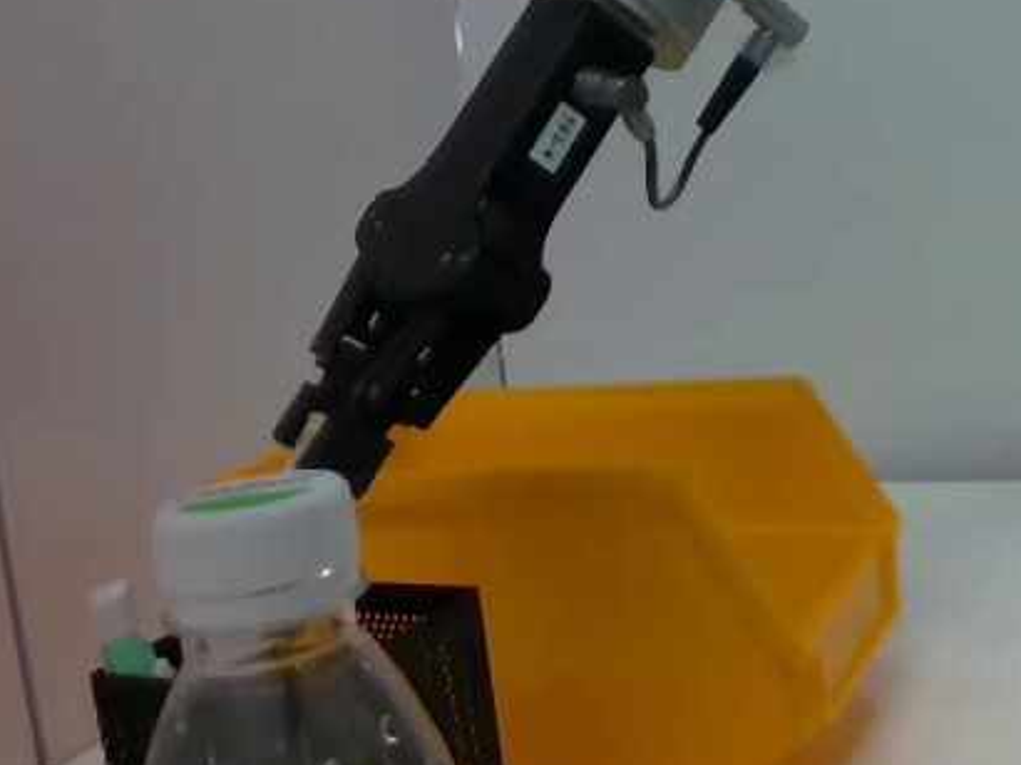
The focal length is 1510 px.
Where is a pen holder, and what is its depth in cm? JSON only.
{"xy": [426, 627], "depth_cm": 39.1}
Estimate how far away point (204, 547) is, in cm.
24.0
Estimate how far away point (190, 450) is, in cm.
69.0
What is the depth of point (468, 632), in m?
0.405
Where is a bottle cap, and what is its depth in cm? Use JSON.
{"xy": [254, 552], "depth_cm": 24.0}
